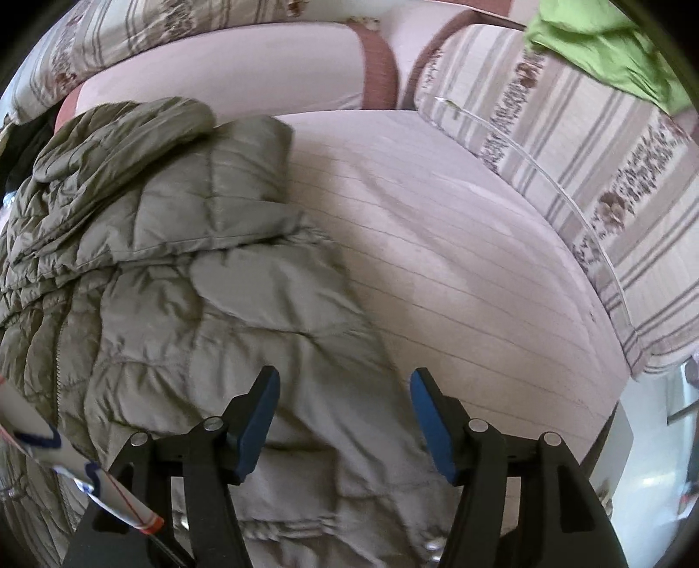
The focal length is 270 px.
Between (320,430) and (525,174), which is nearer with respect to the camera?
(320,430)

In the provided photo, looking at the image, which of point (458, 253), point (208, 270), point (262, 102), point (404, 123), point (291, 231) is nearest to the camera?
point (208, 270)

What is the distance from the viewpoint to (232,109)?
0.397 meters

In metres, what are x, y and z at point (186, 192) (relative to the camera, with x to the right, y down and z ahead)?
(-0.129, -0.088, 0.178)

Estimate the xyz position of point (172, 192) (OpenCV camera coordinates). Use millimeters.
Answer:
(-142, -89, 174)

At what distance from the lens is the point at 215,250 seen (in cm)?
19.4

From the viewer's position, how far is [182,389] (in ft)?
0.416

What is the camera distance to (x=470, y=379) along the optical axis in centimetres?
19.7

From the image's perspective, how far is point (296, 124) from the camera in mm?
405

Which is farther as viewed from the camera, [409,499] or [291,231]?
[291,231]

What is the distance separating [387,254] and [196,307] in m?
0.176

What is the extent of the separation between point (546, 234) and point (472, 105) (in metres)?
0.305

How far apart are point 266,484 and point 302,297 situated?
0.111 m

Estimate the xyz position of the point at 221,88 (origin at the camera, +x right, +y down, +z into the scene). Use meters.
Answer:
(-0.239, -0.412, 0.354)

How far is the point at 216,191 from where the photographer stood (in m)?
0.186

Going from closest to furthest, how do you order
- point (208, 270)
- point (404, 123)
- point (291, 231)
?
point (208, 270) < point (291, 231) < point (404, 123)

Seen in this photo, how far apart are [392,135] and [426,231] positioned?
0.872 feet

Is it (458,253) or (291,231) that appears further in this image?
(458,253)

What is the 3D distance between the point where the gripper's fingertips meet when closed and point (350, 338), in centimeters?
2.7

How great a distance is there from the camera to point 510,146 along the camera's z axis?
0.358 m

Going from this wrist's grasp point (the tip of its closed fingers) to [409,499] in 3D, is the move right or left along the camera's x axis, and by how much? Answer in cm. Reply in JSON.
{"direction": "right", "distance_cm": 3.3}

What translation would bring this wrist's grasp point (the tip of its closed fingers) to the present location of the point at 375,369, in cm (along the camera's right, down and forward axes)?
(1.6, 0.1, 1.3)

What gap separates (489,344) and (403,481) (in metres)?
0.151

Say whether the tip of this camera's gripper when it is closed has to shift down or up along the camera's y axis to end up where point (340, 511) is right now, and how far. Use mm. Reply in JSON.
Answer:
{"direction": "down", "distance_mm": 73}

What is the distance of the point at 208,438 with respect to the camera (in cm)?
6.3

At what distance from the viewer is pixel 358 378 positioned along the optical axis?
13.9 centimetres

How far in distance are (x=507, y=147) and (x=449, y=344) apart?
0.412 metres
